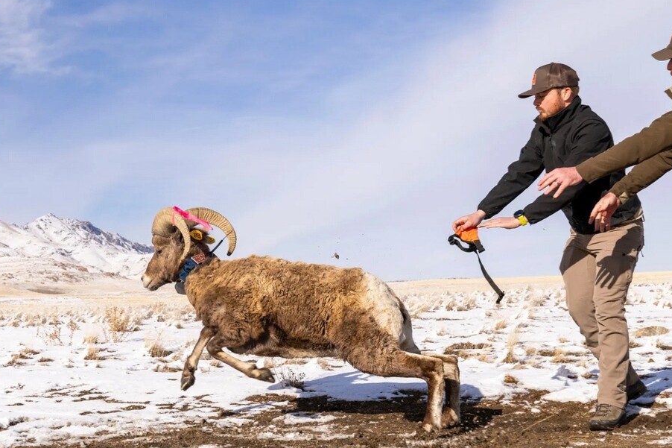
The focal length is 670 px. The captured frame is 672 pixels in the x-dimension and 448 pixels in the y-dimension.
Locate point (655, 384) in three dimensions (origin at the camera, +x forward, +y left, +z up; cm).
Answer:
(789, -382, -191)

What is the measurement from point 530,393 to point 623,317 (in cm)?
189

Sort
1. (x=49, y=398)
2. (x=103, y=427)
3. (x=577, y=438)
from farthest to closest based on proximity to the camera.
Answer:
(x=49, y=398), (x=103, y=427), (x=577, y=438)

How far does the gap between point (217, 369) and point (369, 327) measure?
4.45 meters

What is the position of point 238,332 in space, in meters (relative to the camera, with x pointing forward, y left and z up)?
(7.43, 1.08, -1.20)

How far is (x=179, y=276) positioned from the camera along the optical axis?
8.66m

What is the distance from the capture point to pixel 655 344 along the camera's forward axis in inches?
441

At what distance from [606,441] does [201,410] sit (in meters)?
4.29

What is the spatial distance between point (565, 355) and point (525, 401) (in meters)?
3.55

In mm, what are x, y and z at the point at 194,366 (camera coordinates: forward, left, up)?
(7491, 1585, -1591)

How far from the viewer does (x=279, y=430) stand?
258 inches

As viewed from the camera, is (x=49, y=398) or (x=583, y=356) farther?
(x=583, y=356)

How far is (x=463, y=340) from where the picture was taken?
13385mm

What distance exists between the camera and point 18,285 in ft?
235

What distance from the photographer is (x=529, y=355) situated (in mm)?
10928

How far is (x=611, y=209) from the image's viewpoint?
5.59 meters

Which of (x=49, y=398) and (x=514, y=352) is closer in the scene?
(x=49, y=398)

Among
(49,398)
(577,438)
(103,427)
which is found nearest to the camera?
(577,438)

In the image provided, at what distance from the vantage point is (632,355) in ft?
34.5

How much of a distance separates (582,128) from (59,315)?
21.7 meters

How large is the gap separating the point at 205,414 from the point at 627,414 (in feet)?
14.5

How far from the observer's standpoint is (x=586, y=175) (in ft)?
16.2

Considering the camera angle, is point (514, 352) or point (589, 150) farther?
point (514, 352)
